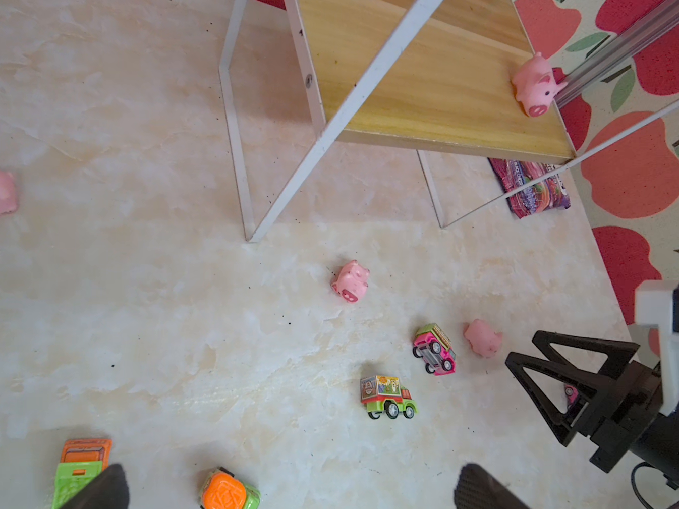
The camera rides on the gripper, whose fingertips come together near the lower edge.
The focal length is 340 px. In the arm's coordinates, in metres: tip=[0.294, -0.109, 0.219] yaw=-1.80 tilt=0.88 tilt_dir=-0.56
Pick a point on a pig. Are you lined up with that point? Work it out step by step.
Pig: pixel (535, 83)
Going straight down, the gripper lands at: (194, 440)
Gap right in the image ≈ 0.243 m
Gap up in the image ≈ 0.274 m
Image right, in the arm's axes = (cos(yaw), sin(yaw)) = (cos(-1.80), sin(-1.80)) = (-0.227, -0.974)
Image up, in the arm's axes = (-sin(yaw), cos(yaw)) = (0.974, -0.227)
Move = gap right · image right + gap up · image up = 0.243 · (-0.227, -0.974) + 0.274 · (0.974, -0.227) = (0.212, -0.299) m
Target = tip + move = (0.294, -0.109) + (0.212, -0.299) = (0.506, -0.408) m
Distance to move = √(0.212² + (-0.299)²) = 0.367 m
Lined up (within 0.02 m)? 0.367 ≥ 0.02, so no
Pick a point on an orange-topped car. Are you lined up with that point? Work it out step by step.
Orange-topped car: pixel (229, 499)
Going straight down, the gripper lands at: (194, 440)
Gap right in the image ≈ 0.024 m
Gap up in the image ≈ -0.036 m
Image right, in the arm's axes = (cos(yaw), sin(yaw)) = (cos(-1.80), sin(-1.80)) = (-0.227, -0.974)
Image up, in the arm's axes = (-sin(yaw), cos(yaw)) = (0.974, -0.227)
Move = gap right · image right + gap up · image up = 0.024 · (-0.227, -0.974) + (-0.036) · (0.974, -0.227) = (-0.041, -0.015) m
Target = tip + move = (0.294, -0.109) + (-0.041, -0.015) = (0.253, -0.124) m
Distance to move = √((-0.041)² + (-0.015)²) = 0.044 m
Lined up (within 0.02 m)? 0.044 ≥ 0.02, so no
